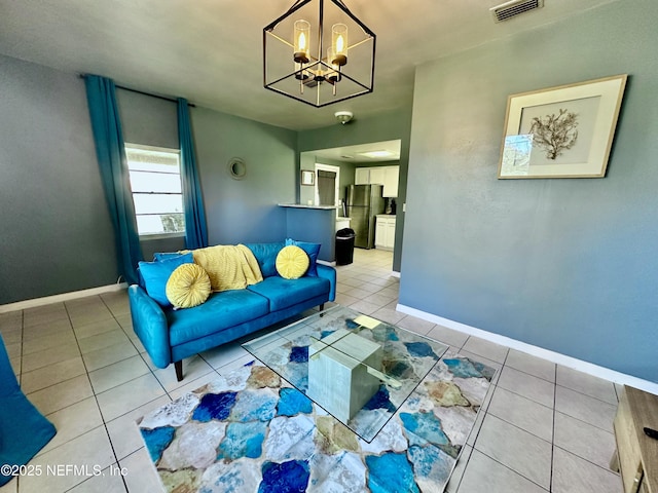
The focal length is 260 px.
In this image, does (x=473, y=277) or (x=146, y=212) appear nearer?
(x=473, y=277)

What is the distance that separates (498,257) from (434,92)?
171 centimetres

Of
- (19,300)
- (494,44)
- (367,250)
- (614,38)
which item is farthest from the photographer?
(367,250)

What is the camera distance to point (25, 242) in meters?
2.90

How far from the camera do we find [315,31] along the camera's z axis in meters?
2.16

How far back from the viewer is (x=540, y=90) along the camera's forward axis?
2.02 meters

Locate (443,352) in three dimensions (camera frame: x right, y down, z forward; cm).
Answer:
(79, 74, 178)

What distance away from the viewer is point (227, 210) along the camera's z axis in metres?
4.54

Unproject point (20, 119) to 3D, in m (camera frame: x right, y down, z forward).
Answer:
(-3.31, -1.36, 2.75)

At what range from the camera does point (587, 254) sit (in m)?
2.00

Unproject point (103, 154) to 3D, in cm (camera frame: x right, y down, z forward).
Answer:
(-280, -114, 319)

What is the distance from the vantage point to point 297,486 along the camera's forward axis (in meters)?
1.19

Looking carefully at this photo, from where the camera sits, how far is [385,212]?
273 inches

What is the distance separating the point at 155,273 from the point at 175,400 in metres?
0.95

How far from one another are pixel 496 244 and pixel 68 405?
11.3ft

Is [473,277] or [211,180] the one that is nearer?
[473,277]

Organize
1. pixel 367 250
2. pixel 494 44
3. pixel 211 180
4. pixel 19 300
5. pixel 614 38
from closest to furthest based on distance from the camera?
pixel 614 38
pixel 494 44
pixel 19 300
pixel 211 180
pixel 367 250

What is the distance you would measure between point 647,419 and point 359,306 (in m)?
2.32

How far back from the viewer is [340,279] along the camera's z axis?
4324 millimetres

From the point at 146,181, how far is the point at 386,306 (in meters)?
3.80

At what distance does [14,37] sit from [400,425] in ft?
14.5

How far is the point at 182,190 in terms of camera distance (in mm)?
3865

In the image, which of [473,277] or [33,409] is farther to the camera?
[473,277]
